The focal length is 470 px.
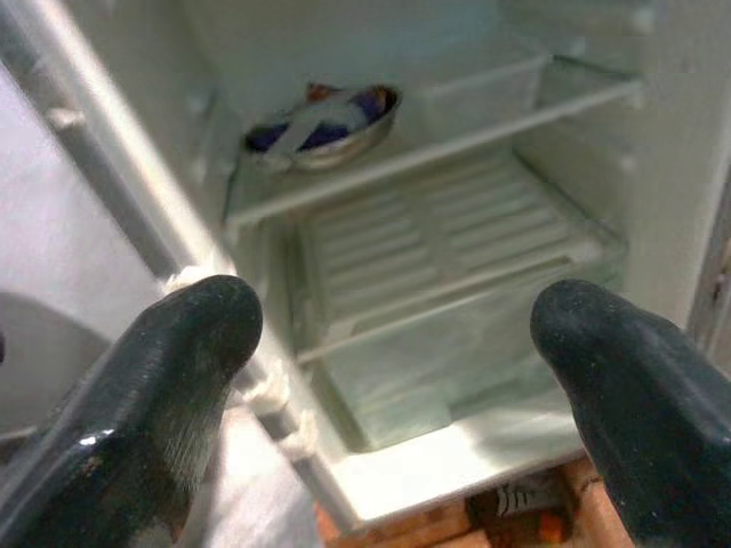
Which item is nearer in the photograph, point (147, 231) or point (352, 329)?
point (147, 231)

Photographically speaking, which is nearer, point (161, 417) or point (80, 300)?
point (161, 417)

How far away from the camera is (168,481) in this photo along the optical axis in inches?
2.57

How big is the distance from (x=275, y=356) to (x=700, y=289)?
0.401 metres

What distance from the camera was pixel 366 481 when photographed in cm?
62.0

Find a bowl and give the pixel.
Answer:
(322, 125)

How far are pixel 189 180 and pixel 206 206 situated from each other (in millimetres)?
27

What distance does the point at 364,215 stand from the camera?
645 millimetres

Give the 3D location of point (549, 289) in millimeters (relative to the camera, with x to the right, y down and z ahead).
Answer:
(38, 3, 96)

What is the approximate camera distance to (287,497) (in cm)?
88.0

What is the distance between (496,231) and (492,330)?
0.118m

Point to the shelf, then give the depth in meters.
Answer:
[434,142], 0.417 meters

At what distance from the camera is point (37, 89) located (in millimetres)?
234

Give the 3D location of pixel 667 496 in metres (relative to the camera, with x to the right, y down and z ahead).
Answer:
(0.041, 0.031, 0.064)

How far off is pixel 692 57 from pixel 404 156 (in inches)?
9.13

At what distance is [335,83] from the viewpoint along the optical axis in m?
0.583

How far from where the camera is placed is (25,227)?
0.746 metres

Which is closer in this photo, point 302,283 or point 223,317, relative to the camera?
point 223,317

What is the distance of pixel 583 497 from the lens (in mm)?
611
